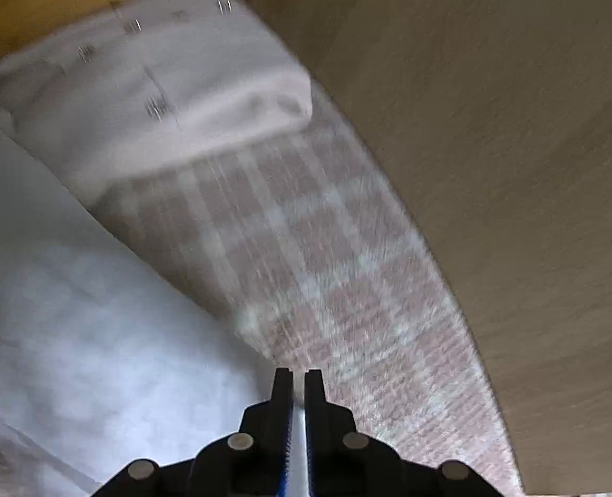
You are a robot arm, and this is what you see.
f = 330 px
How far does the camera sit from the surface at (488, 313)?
18.9 cm

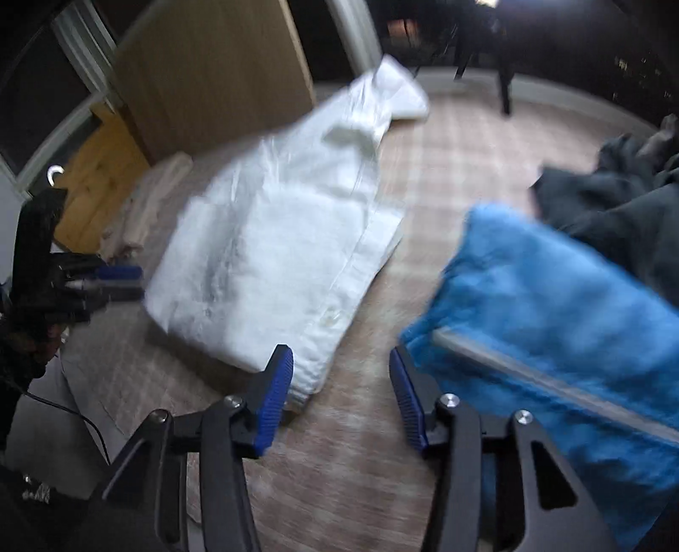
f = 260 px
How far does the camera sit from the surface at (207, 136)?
49.8 cm

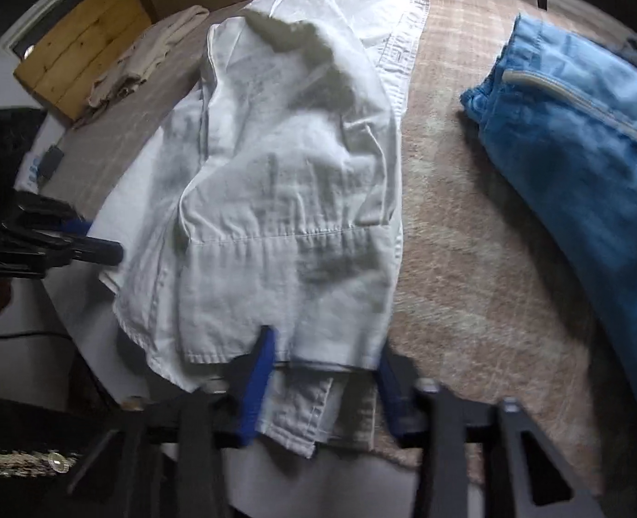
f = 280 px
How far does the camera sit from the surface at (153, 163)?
18.8 cm

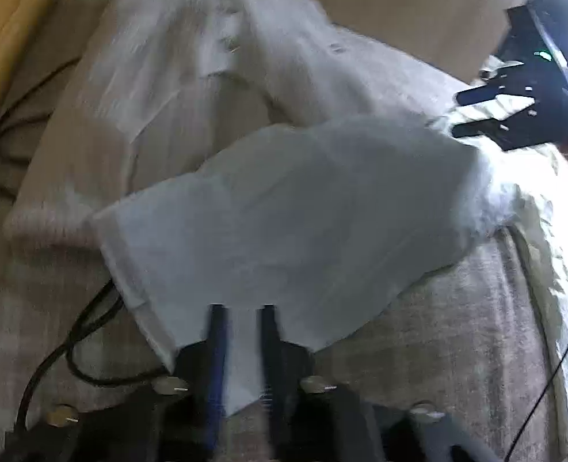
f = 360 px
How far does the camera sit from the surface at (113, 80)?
17.8 cm

